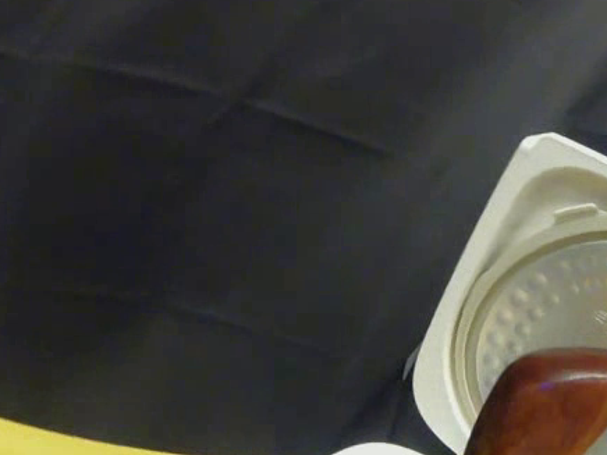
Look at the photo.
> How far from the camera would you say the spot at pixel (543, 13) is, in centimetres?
Its depth is about 77.0 centimetres.
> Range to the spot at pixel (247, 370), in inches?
Roughly 42.9 inches.
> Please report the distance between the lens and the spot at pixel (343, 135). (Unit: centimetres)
About 101.9 centimetres from the camera.
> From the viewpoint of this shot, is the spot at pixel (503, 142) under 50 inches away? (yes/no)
yes
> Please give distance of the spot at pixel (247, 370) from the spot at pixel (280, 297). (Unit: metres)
roughly 0.245 metres
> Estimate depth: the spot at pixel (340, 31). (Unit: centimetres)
Depth: 94.3 centimetres.
